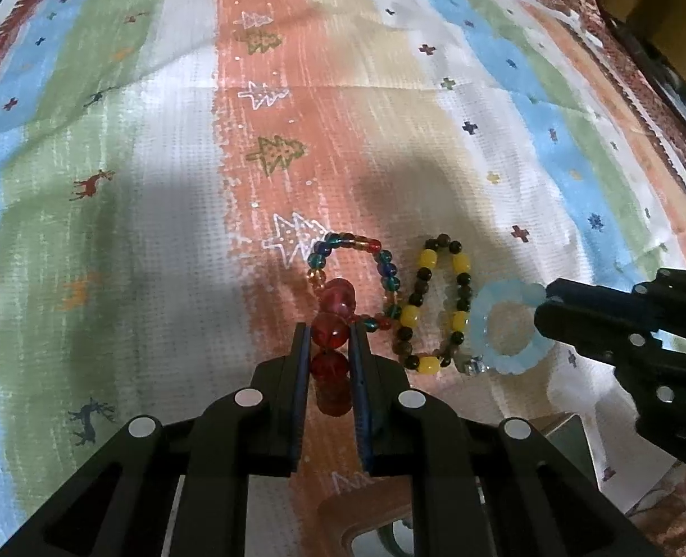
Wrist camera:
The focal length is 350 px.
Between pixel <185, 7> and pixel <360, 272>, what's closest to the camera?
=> Pixel <360, 272>.
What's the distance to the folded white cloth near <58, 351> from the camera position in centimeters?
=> I can't find the folded white cloth in this picture.
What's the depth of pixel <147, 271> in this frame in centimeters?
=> 18.3 cm.
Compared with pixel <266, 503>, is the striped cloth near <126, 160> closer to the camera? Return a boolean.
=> False
